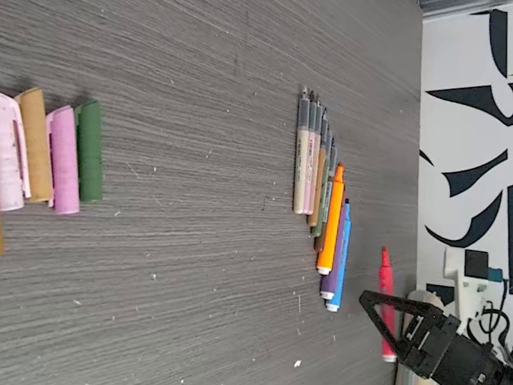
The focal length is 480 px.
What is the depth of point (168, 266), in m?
0.35
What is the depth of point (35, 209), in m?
0.27
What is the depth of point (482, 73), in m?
0.84
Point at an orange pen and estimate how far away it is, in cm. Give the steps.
Location: (335, 201)
Endpoints: (323, 273), (343, 166)
Size in pixels = √((343 − 323)² + (273 − 166)²) = 109 px
True size ≈ 11.8 cm
Depth = focal length × true size / size in pixels = 480 × 11.8 / 109 = 52.0 cm
